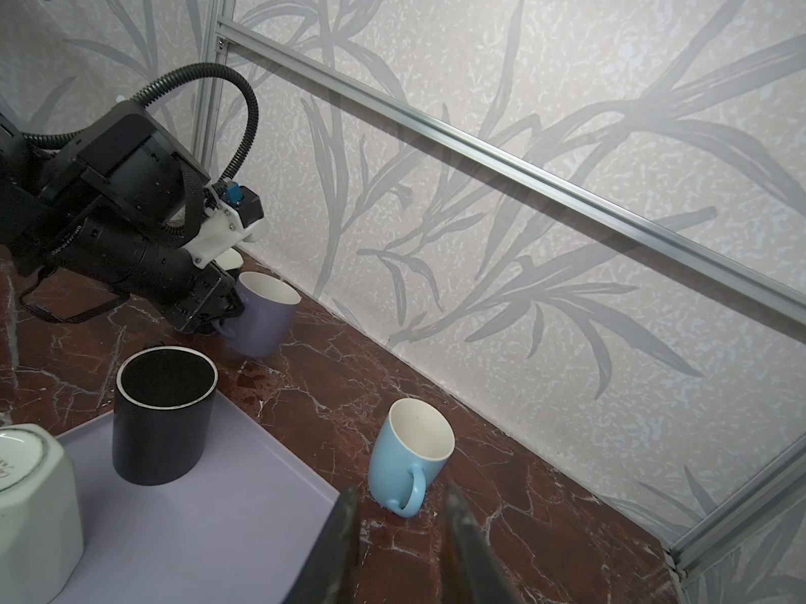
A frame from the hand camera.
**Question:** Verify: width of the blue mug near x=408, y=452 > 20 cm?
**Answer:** No

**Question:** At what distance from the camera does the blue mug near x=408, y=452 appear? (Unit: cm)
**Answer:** 35.5

